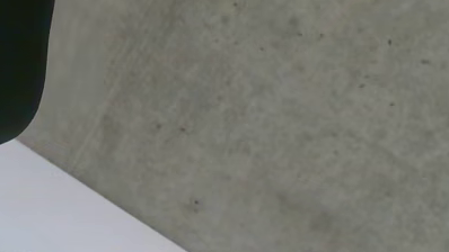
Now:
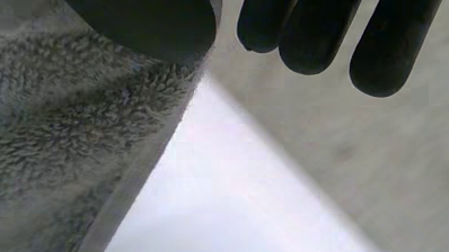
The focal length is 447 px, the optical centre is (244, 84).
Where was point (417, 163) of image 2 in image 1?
[254, 199]
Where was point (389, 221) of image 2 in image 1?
out of view
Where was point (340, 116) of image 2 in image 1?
[182, 175]
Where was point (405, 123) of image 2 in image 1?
[237, 168]
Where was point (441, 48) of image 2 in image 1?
[250, 100]
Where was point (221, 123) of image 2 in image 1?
[72, 209]
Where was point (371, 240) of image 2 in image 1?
out of view
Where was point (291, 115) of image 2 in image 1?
[139, 184]
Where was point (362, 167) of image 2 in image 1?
[211, 214]
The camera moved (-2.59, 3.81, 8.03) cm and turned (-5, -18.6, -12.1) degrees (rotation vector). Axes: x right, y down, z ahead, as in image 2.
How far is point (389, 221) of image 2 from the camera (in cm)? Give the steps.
Same point in image 1: out of view, so can't triangulate
Depth by eye: about 61.7 cm
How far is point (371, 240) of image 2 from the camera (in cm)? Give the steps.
Same point in image 1: out of view, so can't triangulate
Depth by eye: about 63.1 cm
